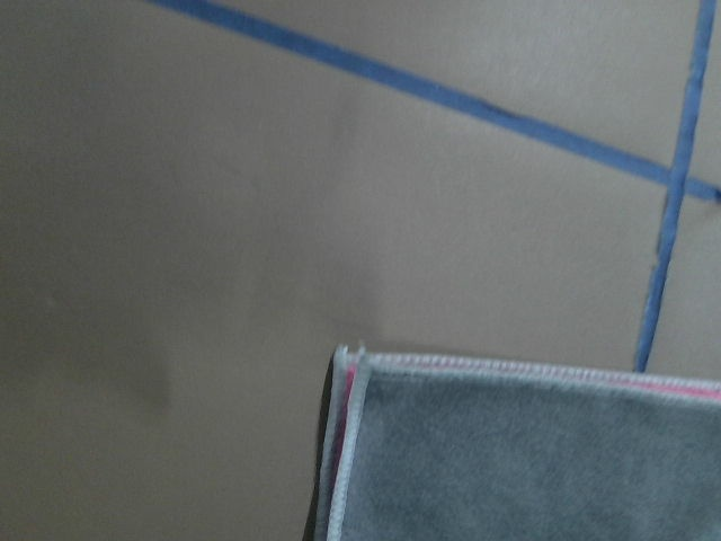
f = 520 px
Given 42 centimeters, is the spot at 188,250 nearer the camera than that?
yes

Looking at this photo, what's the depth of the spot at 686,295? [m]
0.265 meters

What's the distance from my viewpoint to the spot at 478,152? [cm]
24.6 centimeters

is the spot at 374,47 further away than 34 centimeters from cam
no

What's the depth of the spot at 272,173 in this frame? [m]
0.226 meters

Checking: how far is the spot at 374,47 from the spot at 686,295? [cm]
19.8 centimeters

